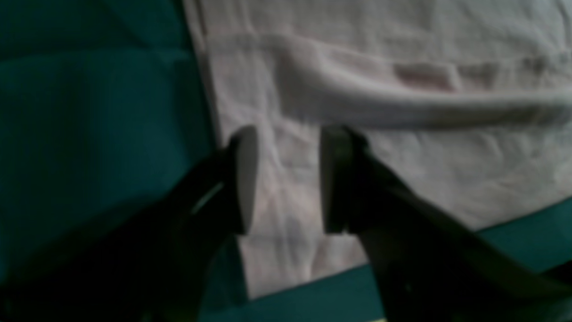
For this image, determine the depth of the spot at column 508, row 112.
[A] 89 millimeters [B] 175 millimeters
B
Report the depth value at the spot at column 363, row 79.
[A] 98 millimeters [B] 60 millimeters [C] 160 millimeters
C
Report the depth value at the spot at column 243, row 120.
[A] 68 millimeters [B] 148 millimeters
B
